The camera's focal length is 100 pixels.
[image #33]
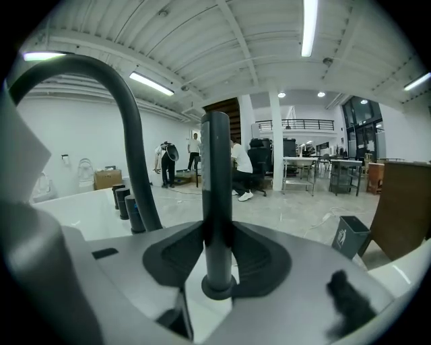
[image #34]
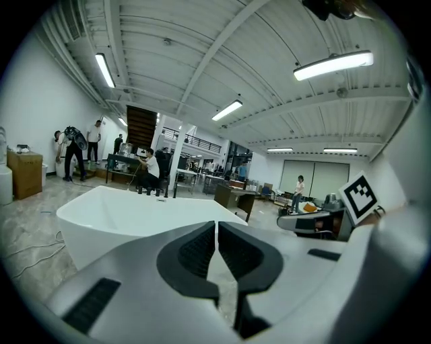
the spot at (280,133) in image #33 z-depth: 208cm
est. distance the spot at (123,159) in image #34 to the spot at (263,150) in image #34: 631cm
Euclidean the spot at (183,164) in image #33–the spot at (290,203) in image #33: 422cm
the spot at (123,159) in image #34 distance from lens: 239cm
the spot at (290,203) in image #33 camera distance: 156cm
